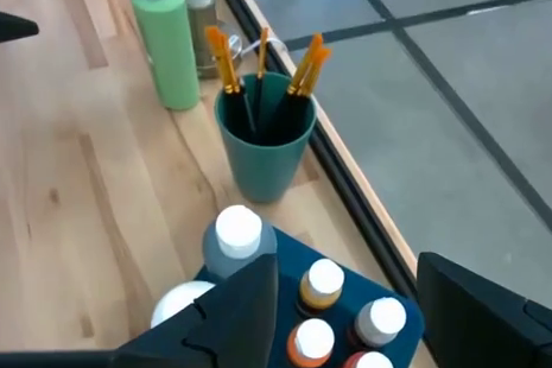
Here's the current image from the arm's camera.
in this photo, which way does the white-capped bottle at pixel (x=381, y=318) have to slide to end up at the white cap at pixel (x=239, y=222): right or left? left
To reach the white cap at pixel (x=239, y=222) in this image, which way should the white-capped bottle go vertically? up
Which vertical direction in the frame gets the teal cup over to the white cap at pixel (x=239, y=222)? down
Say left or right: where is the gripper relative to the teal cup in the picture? right
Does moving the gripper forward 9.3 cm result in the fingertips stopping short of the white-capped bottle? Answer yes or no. Yes
